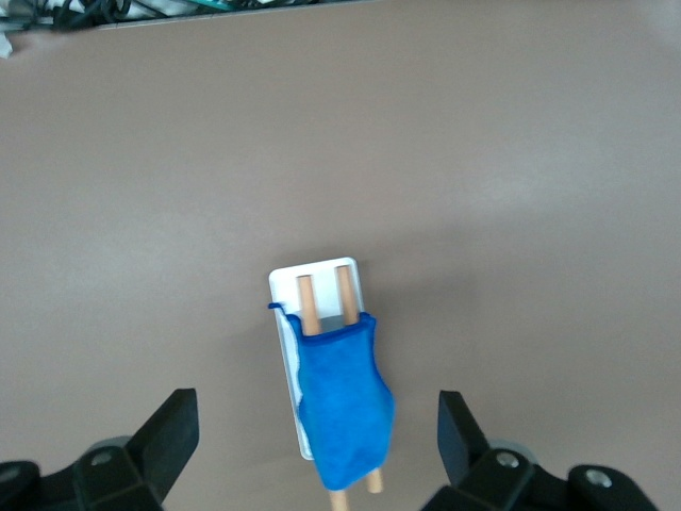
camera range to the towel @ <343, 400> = 15 inches.
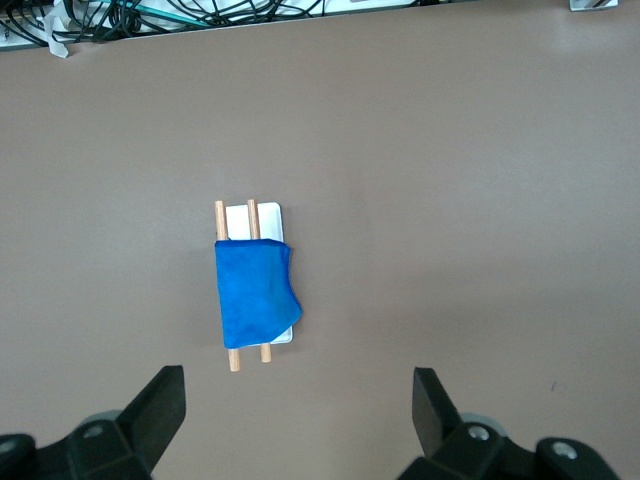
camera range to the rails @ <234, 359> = 22 inches.
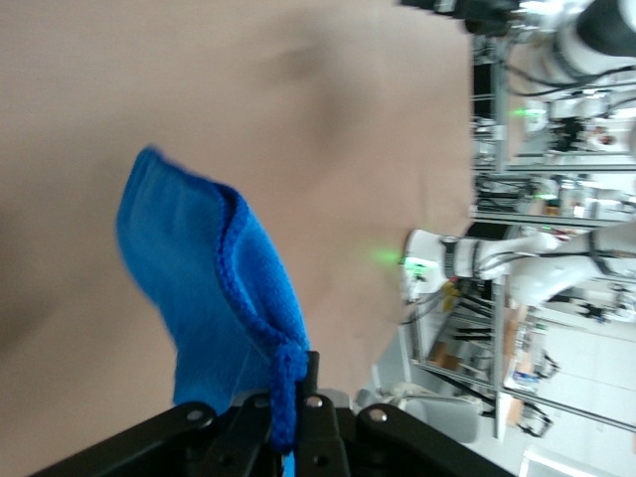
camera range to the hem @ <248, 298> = 6 inches.
